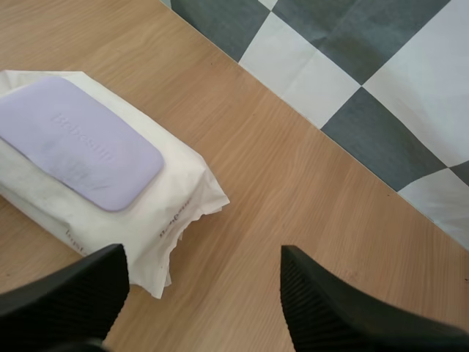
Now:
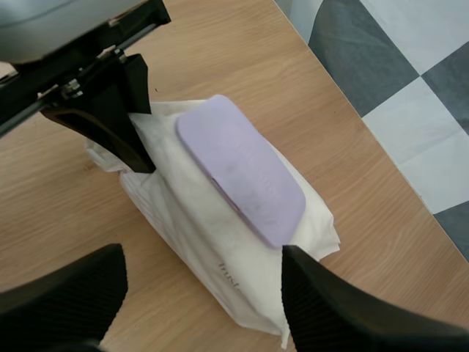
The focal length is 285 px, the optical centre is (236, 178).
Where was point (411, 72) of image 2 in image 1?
[263, 10]
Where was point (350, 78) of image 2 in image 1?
[216, 29]
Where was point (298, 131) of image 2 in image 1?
[182, 89]
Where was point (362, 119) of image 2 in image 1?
[239, 64]
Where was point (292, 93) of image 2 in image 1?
[165, 55]
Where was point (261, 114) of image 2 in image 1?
[141, 82]
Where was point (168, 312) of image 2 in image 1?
hidden
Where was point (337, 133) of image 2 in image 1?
[219, 82]
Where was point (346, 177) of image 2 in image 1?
[238, 118]
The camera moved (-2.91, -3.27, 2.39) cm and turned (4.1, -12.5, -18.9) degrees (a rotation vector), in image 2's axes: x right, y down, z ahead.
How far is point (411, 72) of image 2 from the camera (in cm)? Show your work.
Same point in image 1: (263, 10)
Lens distortion: small
Without the rotation = (263, 10) rotated by (-4.1, 12.5, 18.9) degrees = (377, 55)
Parallax in x = 377 - 411 = -34 px
Pixels from centre = 377 - 236 = 141 px
Depth = (focal length * move right - pixels from centre * move ahead) / parallax = (285 * (-2.91) - 141 * 2.39) / (-34) = (-829.35 - 336.99) / (-34) = -1166.34 / (-34) = 34.3 cm
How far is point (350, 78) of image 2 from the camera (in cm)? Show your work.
Same point in image 1: (216, 29)
Lens distortion: small
Without the rotation = (216, 29) rotated by (-4.1, 12.5, 18.9) degrees = (323, 62)
Parallax in x = 323 - 350 = -27 px
Pixels from centre = 323 - 236 = 87 px
Depth = (focal length * move right - pixels from centre * move ahead) / parallax = (285 * (-2.91) - 87 * 2.39) / (-27) = (-829.35 - 207.93) / (-27) = -1037.28 / (-27) = 38.4 cm
